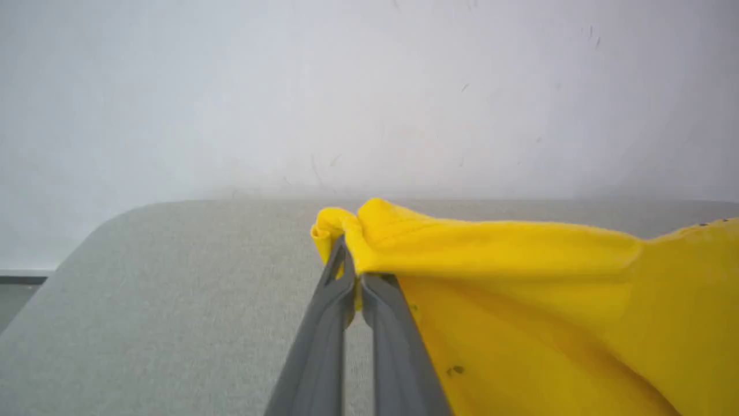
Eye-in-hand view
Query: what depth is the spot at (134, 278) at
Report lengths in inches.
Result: 11.5
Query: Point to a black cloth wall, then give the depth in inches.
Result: not visible
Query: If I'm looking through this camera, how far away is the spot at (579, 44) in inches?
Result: 15.4
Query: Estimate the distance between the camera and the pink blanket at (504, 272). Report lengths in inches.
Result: not in this picture
